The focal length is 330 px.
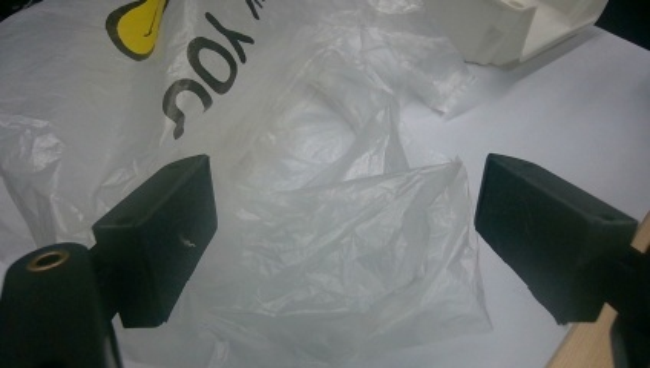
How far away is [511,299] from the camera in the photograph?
0.752ft

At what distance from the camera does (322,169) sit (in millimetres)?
270

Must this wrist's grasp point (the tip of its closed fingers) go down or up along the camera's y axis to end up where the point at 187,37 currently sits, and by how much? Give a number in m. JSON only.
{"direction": "up", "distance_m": 0.063}

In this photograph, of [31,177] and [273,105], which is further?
[273,105]

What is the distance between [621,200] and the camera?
304mm

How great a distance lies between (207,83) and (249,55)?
40 millimetres

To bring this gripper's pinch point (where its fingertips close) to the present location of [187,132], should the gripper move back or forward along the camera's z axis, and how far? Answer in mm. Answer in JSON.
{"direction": "forward", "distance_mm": 39}

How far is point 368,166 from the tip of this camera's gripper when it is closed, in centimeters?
11.5

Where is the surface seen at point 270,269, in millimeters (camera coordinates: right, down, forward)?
(-28, 43, 169)

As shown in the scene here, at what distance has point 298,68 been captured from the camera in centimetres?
27.0

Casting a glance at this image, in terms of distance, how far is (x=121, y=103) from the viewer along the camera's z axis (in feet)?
0.508

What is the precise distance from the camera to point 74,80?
0.147 metres

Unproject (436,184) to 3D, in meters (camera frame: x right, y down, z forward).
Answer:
(0.064, 0.000, 0.191)

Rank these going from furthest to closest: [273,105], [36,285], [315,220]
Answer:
[273,105]
[315,220]
[36,285]

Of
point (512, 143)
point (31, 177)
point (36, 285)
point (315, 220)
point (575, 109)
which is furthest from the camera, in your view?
point (575, 109)

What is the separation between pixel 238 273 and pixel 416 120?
238 mm

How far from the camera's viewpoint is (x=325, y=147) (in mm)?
287

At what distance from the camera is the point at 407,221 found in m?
0.179

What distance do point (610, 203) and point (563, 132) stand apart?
0.296 ft

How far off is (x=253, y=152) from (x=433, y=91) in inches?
7.74

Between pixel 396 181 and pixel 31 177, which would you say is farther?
pixel 396 181

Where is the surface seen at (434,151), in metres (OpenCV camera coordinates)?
(0.100, -0.030, 0.305)

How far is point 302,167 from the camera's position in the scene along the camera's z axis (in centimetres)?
26.9

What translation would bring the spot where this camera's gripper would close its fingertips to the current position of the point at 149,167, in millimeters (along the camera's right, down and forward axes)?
(-72, -2, 19)

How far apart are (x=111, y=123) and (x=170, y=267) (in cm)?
9.8

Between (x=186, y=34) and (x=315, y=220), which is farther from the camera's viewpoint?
(x=315, y=220)

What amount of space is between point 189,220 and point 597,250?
3.50 inches
